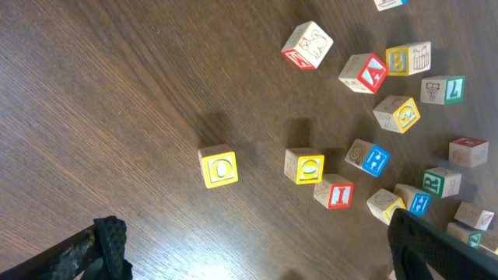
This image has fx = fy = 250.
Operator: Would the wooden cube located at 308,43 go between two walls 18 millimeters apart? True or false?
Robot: False.
